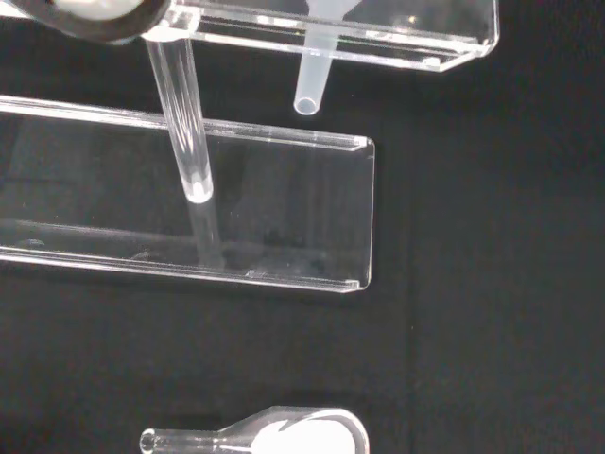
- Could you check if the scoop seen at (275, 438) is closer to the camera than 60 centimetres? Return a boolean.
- True
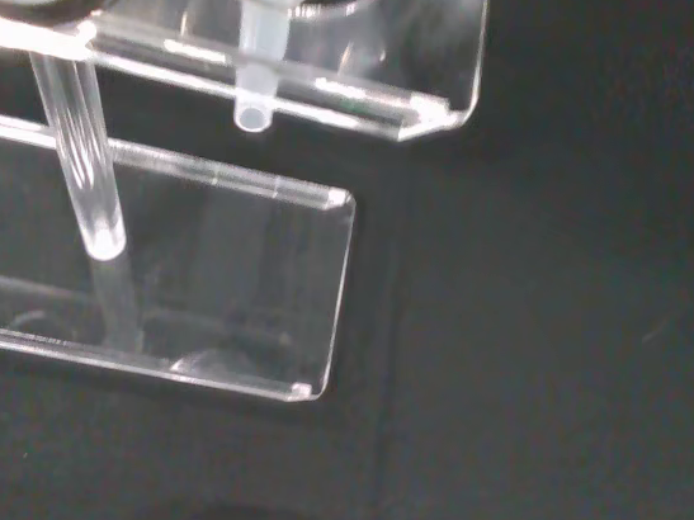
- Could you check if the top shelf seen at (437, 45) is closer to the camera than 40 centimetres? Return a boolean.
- True
